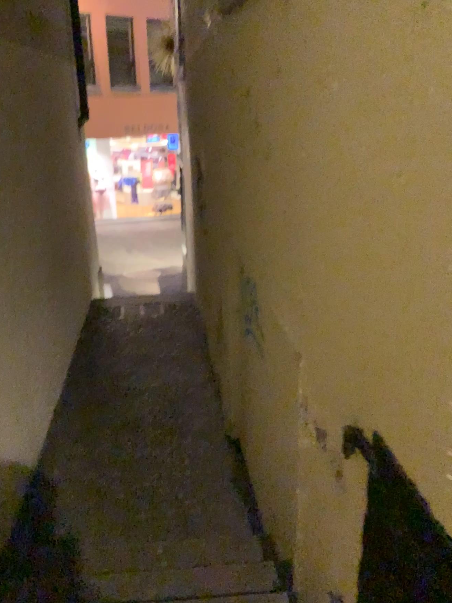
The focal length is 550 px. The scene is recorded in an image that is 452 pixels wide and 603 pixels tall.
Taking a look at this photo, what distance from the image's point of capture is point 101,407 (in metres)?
4.32

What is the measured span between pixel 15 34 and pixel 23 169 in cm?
97

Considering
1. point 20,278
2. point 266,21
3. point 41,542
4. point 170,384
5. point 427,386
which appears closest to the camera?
point 427,386

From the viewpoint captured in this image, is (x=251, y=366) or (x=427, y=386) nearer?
(x=427, y=386)

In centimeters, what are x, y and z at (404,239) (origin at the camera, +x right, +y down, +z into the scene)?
(31, -11, 97)

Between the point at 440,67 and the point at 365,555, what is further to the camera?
the point at 365,555

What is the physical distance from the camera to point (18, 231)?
3576 mm

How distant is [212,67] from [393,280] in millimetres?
2583

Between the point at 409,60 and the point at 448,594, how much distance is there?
34.4 inches

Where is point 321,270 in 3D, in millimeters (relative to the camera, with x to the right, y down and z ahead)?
(253, -83, 1472)

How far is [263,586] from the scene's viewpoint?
6.90 feet

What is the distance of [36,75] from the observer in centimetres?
442

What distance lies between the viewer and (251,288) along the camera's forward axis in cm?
271

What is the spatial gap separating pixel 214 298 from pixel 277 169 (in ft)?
10.2

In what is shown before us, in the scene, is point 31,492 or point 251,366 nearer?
point 251,366

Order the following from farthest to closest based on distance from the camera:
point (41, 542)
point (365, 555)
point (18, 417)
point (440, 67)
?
point (18, 417), point (41, 542), point (365, 555), point (440, 67)

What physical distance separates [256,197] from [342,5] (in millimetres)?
1074

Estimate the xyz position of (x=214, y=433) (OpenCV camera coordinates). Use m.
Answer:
(-0.08, 0.93, 3.94)

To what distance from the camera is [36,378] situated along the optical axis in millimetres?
3850

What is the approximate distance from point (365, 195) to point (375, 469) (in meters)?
0.59

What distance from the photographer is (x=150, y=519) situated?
305 centimetres

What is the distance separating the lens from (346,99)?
116 cm

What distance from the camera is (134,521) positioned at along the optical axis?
3029mm
